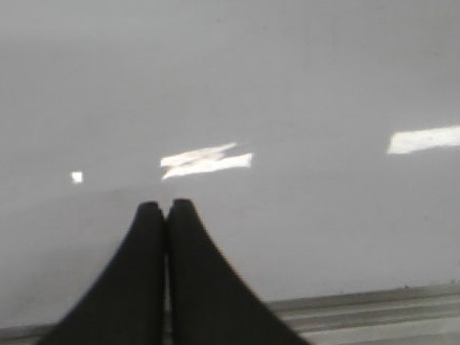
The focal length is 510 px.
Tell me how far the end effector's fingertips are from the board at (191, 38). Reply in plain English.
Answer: Straight-line range from the fingertips to the board at (191, 38): 6.9 cm.
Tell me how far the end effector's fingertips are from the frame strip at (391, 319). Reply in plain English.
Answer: Straight-line range from the fingertips to the frame strip at (391, 319): 7.9 cm.
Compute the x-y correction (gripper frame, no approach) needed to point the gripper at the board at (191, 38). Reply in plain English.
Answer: To center the board at (191, 38) on the tool axis, the gripper moves 0.9 cm right and 3.2 cm up.
